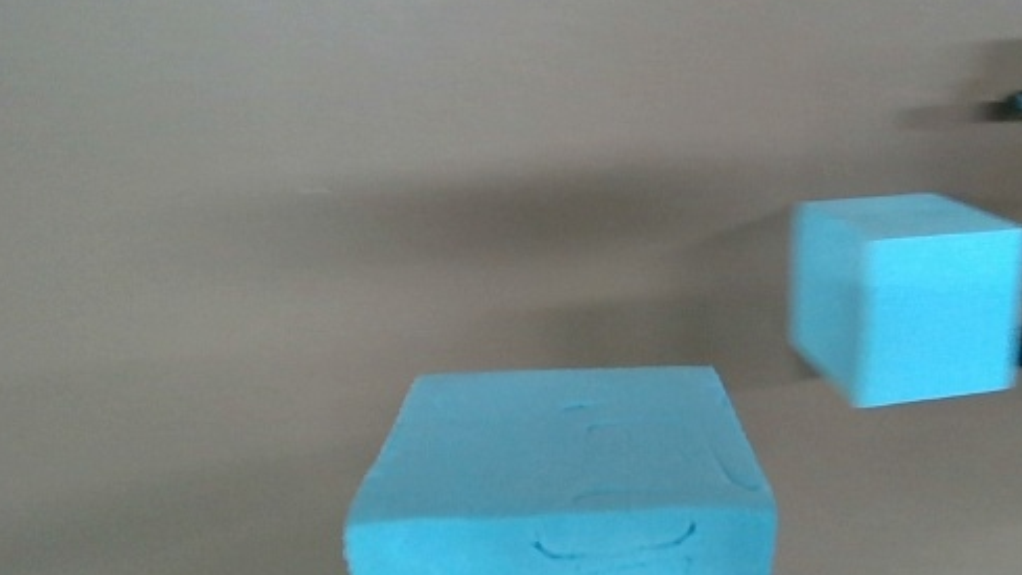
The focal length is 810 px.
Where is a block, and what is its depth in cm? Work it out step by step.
Location: (561, 534)
Edge pixels: (350, 571), (770, 571)
Span in the image = 770 - 350 = 420 px
Physical span ≈ 6.1 cm
Depth = focal length · physical span / span in the image = 810 · 6.1 / 420 = 11.8 cm
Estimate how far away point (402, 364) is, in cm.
30.5
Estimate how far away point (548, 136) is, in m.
0.291
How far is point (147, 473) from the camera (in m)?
0.298
